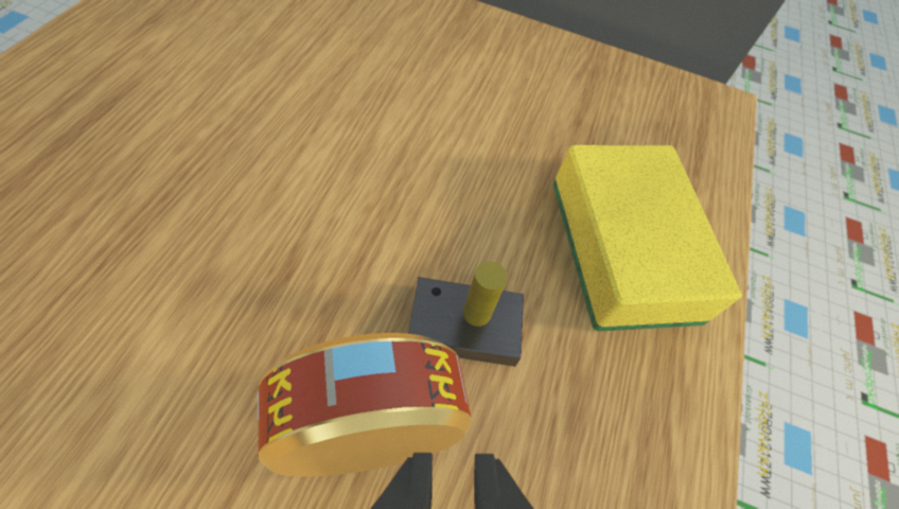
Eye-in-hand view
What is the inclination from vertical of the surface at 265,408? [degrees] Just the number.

28

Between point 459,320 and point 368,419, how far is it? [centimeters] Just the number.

11

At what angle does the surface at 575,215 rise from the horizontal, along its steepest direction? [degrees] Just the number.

90

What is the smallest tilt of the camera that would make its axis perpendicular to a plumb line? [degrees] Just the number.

57

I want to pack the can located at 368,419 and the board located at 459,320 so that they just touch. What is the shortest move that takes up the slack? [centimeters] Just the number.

2

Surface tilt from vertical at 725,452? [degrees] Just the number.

90

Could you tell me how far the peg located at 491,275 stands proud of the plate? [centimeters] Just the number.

4

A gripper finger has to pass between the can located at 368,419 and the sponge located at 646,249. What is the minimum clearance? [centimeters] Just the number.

9

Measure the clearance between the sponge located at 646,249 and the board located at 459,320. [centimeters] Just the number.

4

